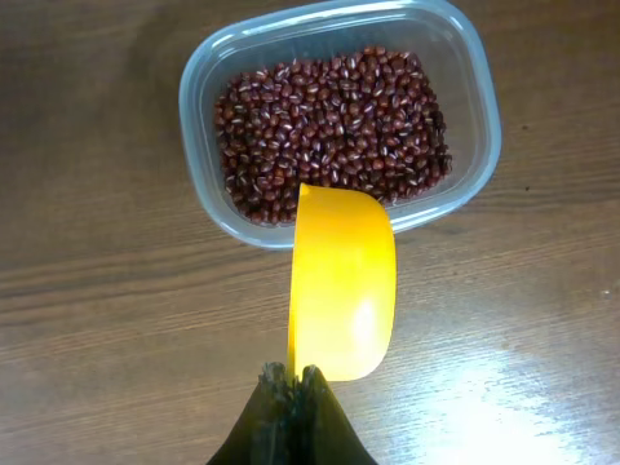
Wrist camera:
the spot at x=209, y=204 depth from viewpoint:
207 millimeters.
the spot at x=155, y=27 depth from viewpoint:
279 millimeters.
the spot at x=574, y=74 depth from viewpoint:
301 millimeters.
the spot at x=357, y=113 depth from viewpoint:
240 millimeters.
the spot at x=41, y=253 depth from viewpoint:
271 millimeters.
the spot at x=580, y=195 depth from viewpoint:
300 millimeters.
